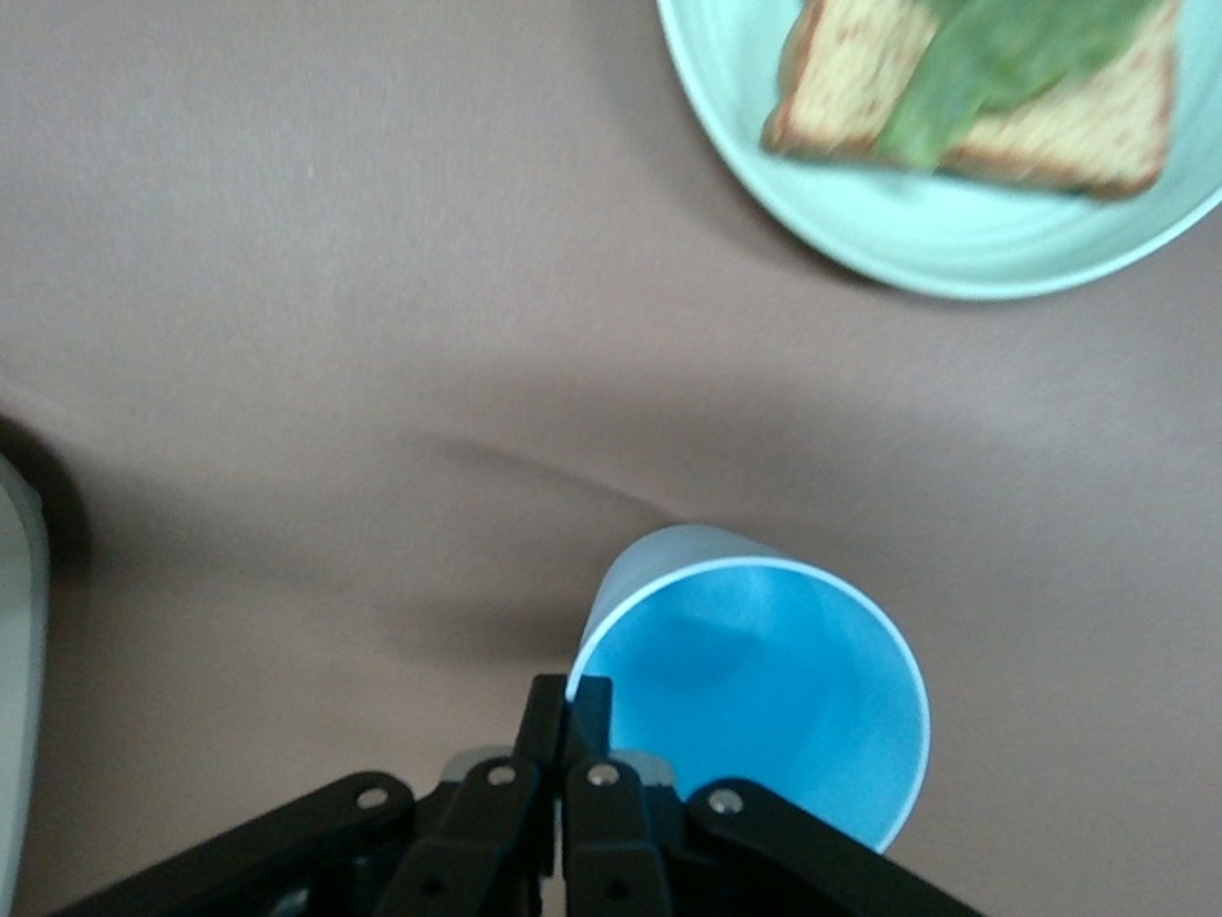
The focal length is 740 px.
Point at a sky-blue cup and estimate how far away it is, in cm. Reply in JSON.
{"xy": [757, 669], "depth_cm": 21.8}
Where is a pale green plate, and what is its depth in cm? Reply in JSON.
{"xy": [927, 234], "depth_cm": 22.8}
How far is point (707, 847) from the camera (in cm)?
10.6
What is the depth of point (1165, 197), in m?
0.222
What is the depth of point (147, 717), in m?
0.248
